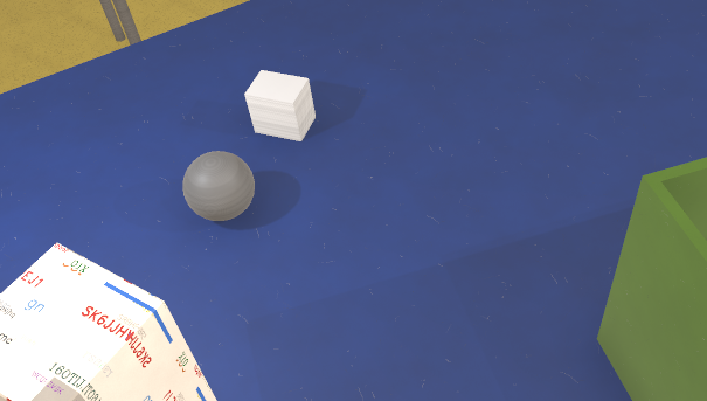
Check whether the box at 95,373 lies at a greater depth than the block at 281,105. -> No
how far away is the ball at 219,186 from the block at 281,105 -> 106 millimeters
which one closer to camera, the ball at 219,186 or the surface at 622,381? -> The surface at 622,381
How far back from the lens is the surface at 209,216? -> 598 millimeters
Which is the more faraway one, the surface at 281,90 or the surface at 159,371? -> The surface at 281,90
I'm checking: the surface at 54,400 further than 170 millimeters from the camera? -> Yes
